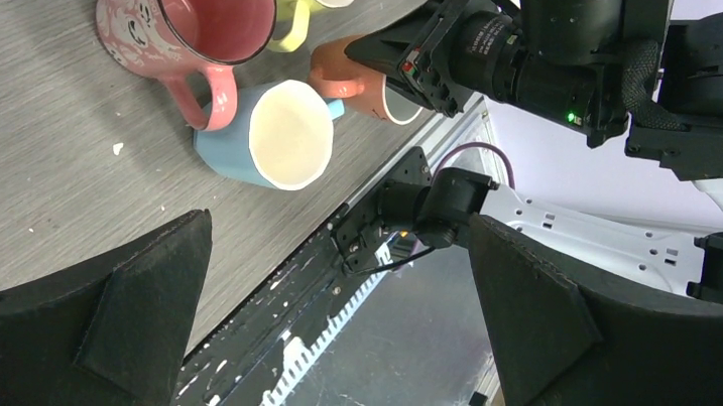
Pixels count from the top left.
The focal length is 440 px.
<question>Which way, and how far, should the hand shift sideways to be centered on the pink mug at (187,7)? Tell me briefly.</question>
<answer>13.0 cm to the left, more or less.</answer>
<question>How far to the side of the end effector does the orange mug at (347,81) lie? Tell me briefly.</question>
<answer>0.4 cm to the right or so.</answer>
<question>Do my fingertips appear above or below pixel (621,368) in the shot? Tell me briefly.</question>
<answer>In the shot, the fingertips are above pixel (621,368).</answer>
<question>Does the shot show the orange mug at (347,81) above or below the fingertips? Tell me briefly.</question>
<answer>In the shot, the orange mug at (347,81) is above the fingertips.</answer>
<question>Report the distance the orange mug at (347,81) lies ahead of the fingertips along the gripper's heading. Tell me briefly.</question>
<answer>Estimated 21.3 cm.</answer>
